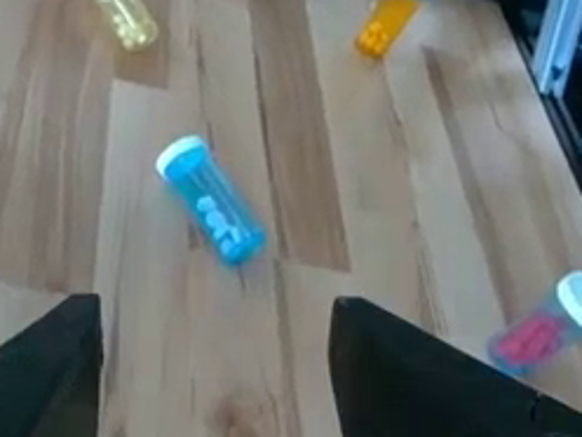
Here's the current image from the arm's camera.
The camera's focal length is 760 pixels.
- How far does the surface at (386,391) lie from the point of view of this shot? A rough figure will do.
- About 9 cm
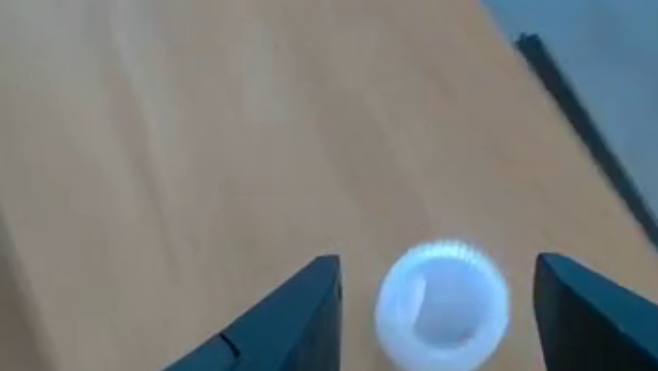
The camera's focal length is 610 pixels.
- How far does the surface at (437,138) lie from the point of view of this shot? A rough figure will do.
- About 22 cm
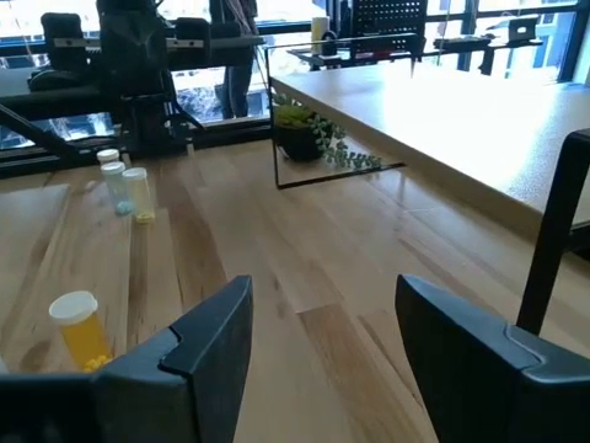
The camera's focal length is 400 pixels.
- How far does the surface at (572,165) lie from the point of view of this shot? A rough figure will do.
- About 14 cm
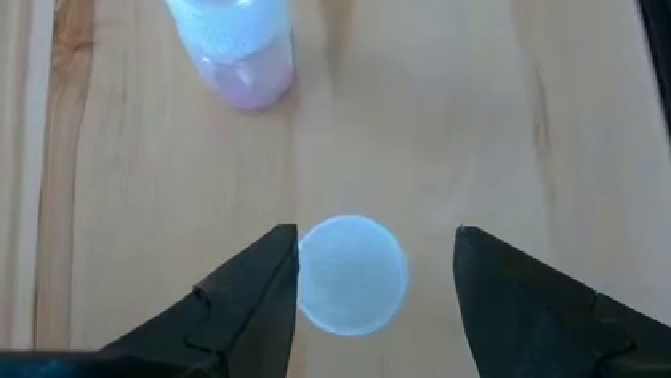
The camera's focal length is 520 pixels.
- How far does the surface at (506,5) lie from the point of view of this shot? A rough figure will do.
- About 21 cm
